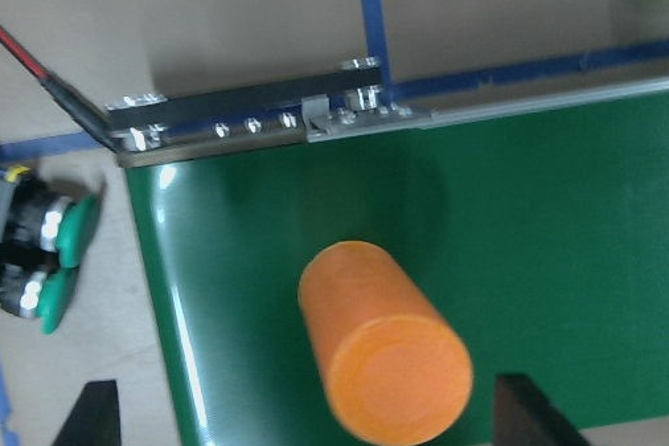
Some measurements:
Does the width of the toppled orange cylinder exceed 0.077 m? No
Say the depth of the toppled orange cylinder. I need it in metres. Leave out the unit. 0.200
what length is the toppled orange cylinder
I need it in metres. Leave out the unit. 0.083
